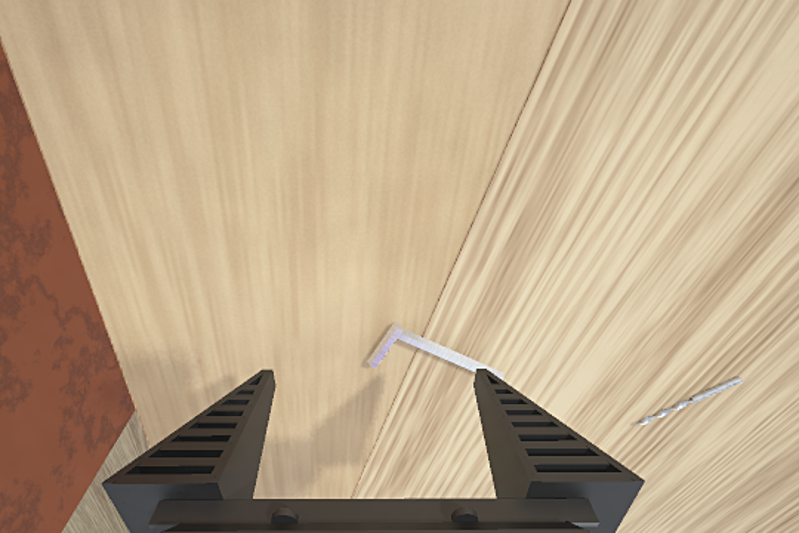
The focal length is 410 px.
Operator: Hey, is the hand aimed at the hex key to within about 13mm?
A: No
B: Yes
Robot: A: No
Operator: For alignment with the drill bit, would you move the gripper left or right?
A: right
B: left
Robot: A: right
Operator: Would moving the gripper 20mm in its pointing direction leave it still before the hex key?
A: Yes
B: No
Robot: A: Yes
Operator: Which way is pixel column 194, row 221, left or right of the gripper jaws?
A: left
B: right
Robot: A: left
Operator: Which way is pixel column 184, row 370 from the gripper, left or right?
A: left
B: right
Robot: A: left
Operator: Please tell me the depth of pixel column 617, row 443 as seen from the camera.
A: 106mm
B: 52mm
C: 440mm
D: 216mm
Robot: D: 216mm
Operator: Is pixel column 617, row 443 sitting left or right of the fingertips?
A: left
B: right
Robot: B: right
